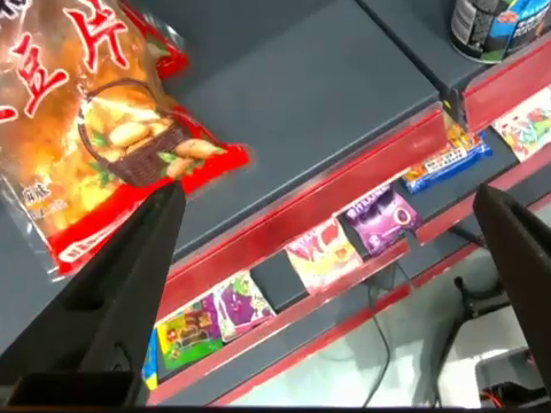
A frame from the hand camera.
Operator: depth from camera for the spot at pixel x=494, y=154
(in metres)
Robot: 0.652
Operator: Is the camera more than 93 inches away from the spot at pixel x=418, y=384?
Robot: no
